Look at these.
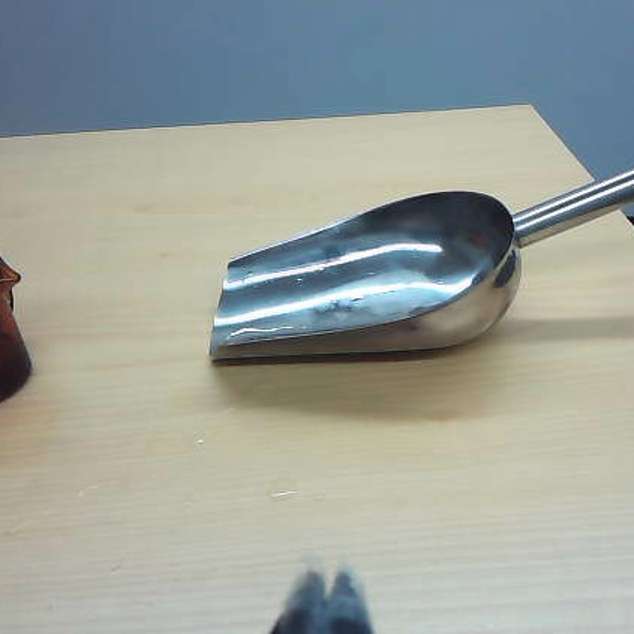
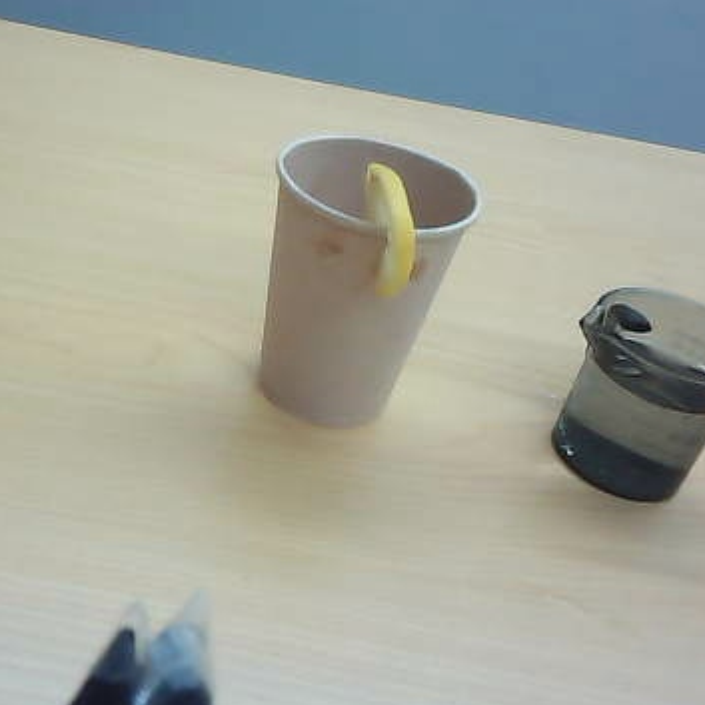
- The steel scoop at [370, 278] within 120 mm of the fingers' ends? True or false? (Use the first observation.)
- false
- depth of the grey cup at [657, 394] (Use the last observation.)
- roughly 318 mm
